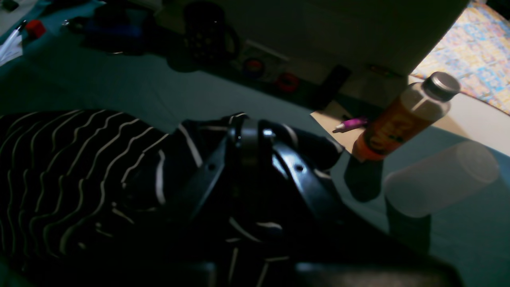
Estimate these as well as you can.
**Width of the translucent cup seen at (429,185) greater than 1.9 in?**
yes

**need width of the orange bottle seen at (420,106)**
2.3 in

**What is the Euclidean distance between the teal cloth seen at (66,77) and the orange bottle seen at (420,106)?**
24.3 in

